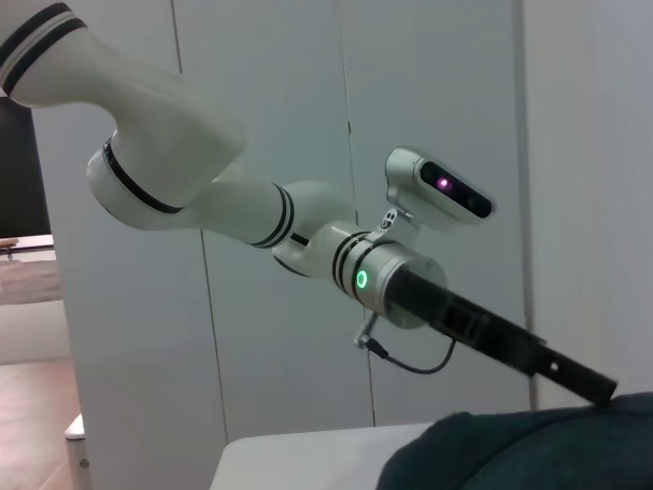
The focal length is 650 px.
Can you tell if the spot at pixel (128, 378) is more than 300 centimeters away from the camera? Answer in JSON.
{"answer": false}
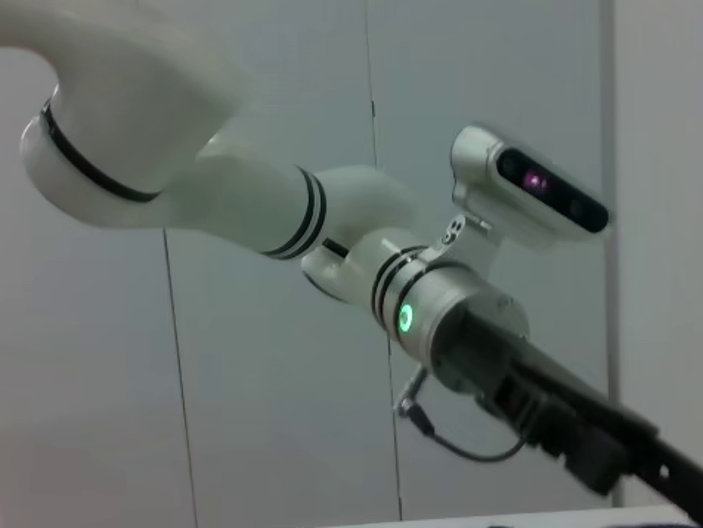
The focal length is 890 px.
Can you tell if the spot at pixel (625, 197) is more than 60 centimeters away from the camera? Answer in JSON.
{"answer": true}
